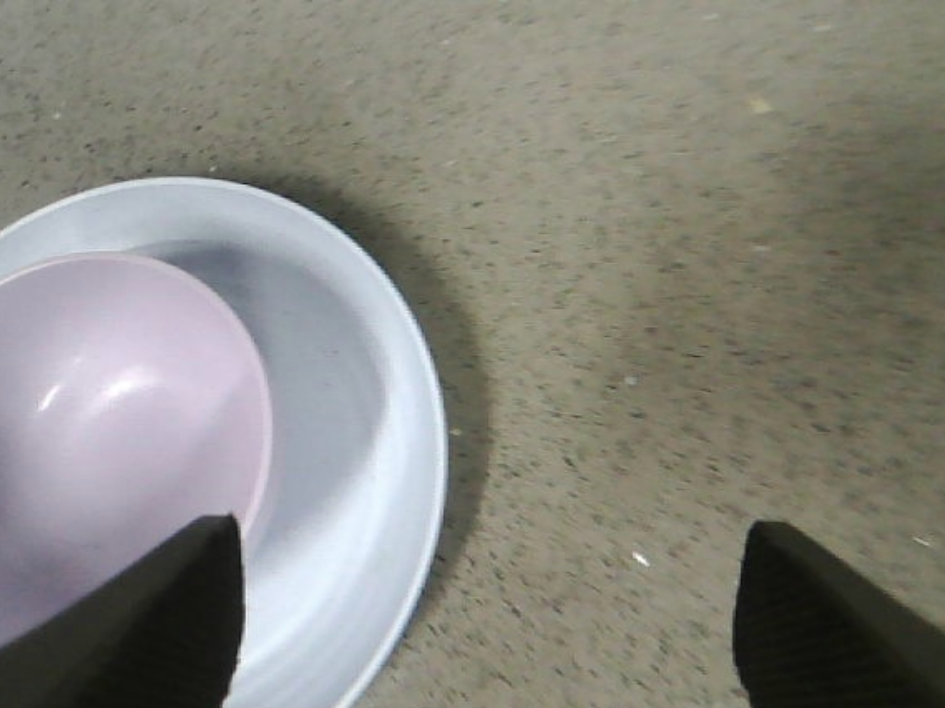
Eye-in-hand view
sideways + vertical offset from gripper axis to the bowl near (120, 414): 13.8 centimetres to the left, 5.6 centimetres down
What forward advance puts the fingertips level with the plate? ~14.5 centimetres
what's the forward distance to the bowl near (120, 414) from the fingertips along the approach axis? ~18.1 centimetres
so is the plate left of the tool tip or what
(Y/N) Y
